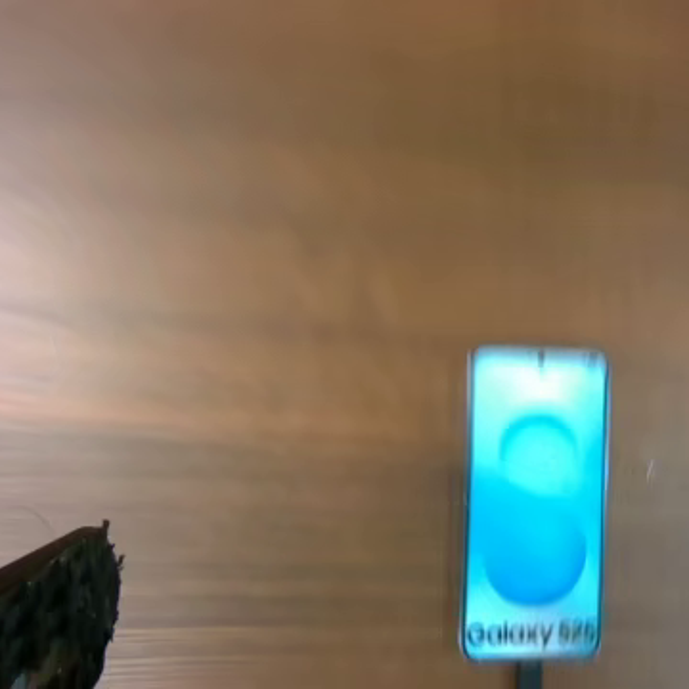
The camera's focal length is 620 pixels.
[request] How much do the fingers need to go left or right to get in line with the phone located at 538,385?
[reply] 58 millimetres to the right.
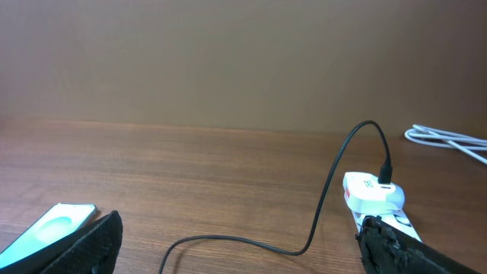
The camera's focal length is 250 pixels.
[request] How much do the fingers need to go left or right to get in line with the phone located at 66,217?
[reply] 248 millimetres to the left.
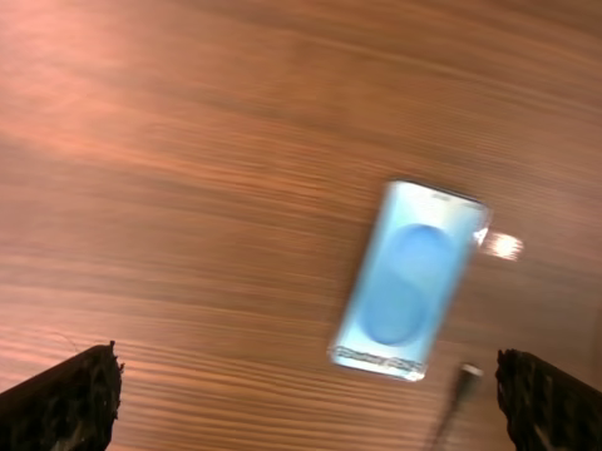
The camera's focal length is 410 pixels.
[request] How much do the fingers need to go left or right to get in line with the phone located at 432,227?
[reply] 83 millimetres to the right.
